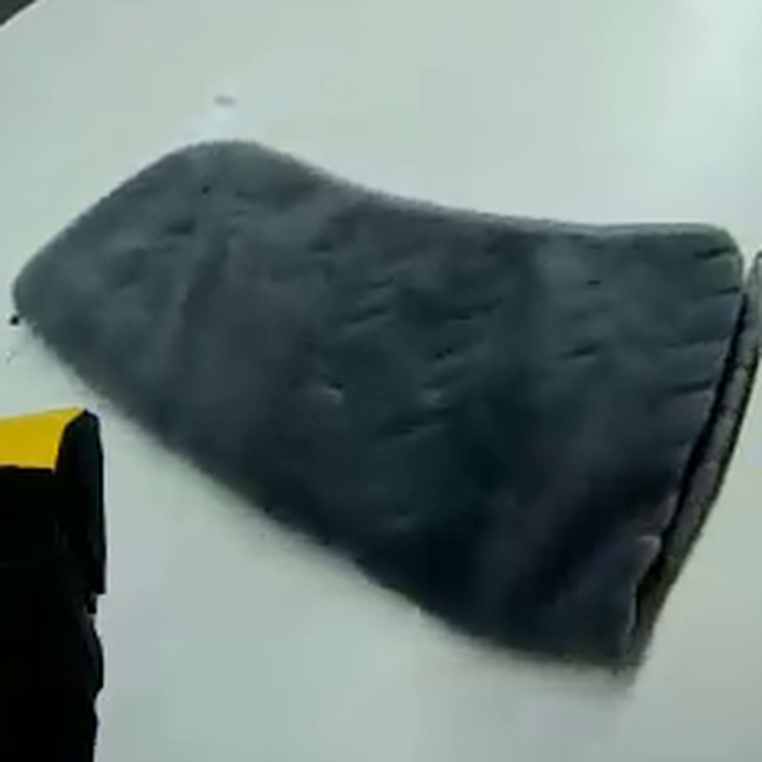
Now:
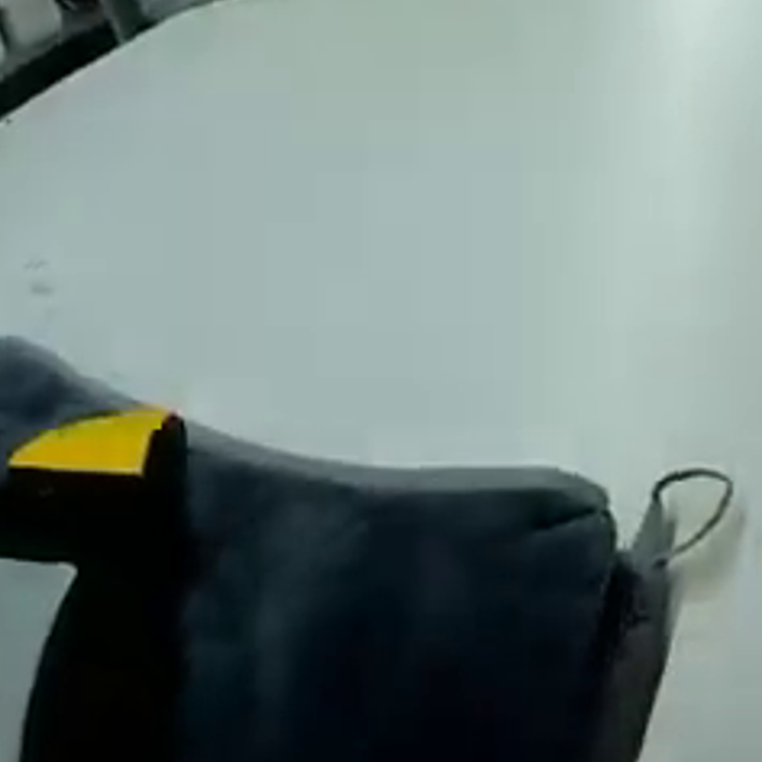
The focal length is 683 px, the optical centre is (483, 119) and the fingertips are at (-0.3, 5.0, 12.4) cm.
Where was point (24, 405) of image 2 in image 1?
[277, 193]
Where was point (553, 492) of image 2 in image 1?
[706, 235]
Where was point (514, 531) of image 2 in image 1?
[690, 258]
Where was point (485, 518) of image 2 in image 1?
[670, 252]
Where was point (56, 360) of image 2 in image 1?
[285, 155]
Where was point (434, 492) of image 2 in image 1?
[625, 236]
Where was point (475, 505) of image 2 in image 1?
[658, 243]
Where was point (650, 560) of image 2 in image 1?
[755, 292]
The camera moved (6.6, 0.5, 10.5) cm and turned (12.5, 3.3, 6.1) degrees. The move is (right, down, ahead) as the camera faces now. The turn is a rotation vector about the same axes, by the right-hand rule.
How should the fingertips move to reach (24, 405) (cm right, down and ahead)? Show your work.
Match in image 1: (277, 193)
Lens distortion: too large to triangulate
Estimated depth ≈ 21.5 cm
Right of the camera ≈ -18.8 cm
Down from the camera ≈ 11.7 cm
From the fingertips = (right, down, depth) - fingertips = (-18.8, 11.7, 21.5) - (-0.3, 5.0, 12.4) = (-18.5, 6.7, 9.1) cm
Would closing now pinch that exact spot? no
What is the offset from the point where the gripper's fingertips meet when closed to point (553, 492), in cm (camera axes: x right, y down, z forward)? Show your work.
Match in image 1: (706, 235)
Lens distortion: too large to triangulate
Estimated depth ≈ 13.9 cm
Right of the camera ≈ 1.6 cm
Down from the camera ≈ 8.5 cm
From the fingertips = (right, down, depth) - fingertips = (1.6, 8.5, 13.9) - (-0.3, 5.0, 12.4) = (1.9, 3.5, 1.5) cm
Would closing now pinch that exact spot? no
